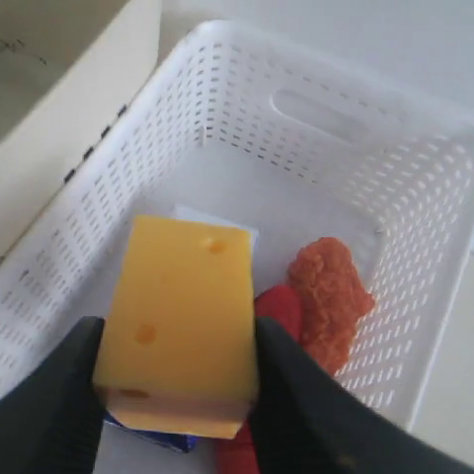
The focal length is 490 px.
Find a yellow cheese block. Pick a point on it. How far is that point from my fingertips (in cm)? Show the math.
Where the fingertips would meet: pixel (180, 354), depth ≈ 12.0 cm
Yellow cheese block: pixel (182, 296), depth ≈ 11.1 cm
Ahead = object depth - fingertip depth = 11.1 - 12.0 = -0.9 cm
Right of the fingertips ≈ 0.0 cm
Down from the fingertips ≈ -1.6 cm
Total distance = sqrt(ahead^2 + right^2 + down^2) = sqrt((-0.9)^2 + 0.0^2 + (-1.6)^2) = 1.8 cm
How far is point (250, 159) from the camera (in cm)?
29.5
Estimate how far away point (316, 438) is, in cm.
7.0
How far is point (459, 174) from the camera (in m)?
0.213
